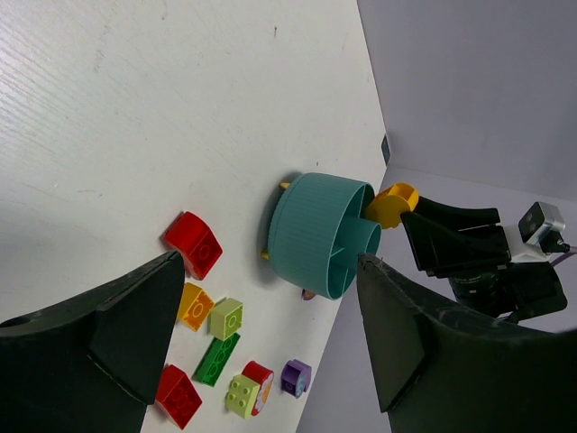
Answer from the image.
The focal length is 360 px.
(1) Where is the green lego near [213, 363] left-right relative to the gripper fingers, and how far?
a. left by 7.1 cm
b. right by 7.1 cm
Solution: a.
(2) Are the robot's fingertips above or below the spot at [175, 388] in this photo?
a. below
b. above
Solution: b.
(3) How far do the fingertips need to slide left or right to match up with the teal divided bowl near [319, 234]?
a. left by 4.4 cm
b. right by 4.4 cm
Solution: b.
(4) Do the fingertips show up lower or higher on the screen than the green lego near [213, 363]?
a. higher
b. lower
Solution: a.
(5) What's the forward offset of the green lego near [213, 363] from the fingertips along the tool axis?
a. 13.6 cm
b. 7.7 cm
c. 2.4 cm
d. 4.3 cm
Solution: d.
